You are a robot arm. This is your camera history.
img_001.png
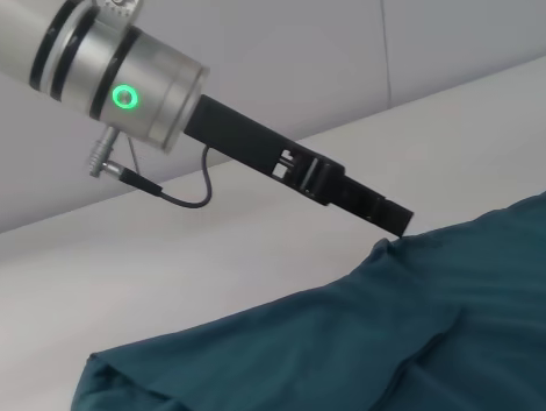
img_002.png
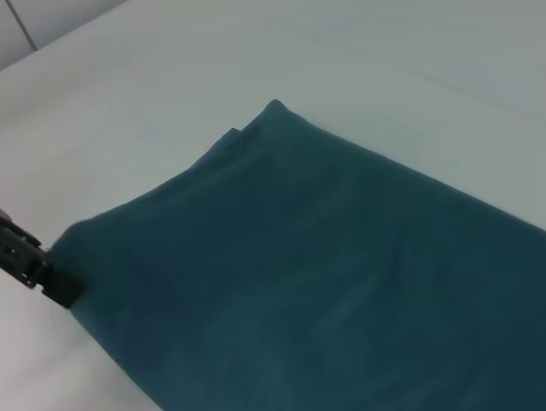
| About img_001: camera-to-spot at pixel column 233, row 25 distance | 853 mm |
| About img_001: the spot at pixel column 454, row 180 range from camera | 726 mm |
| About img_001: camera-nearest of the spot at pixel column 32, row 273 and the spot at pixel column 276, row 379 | the spot at pixel column 276, row 379 |
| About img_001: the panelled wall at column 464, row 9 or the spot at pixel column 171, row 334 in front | the spot at pixel column 171, row 334 |
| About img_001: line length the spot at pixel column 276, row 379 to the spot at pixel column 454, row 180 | 351 mm |
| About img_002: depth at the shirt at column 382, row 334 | 365 mm |
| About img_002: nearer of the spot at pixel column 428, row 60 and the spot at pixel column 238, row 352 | the spot at pixel column 238, row 352 |
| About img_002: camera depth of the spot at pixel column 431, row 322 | 362 mm |
